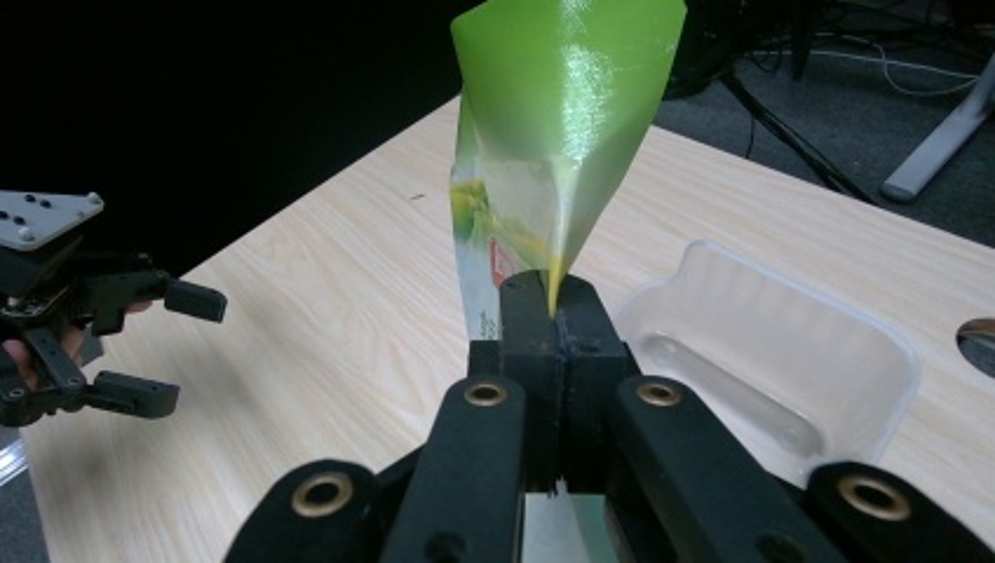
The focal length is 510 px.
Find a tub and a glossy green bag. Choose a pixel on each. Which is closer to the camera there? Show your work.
Tub: pixel (761, 362), depth: about 31.5 cm
Glossy green bag: pixel (552, 141), depth: about 9.2 cm
Compare the depths: 9.2 < 31.5
Closer: glossy green bag
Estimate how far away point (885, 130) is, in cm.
131.1
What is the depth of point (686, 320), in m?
0.34
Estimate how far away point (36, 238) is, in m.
0.26
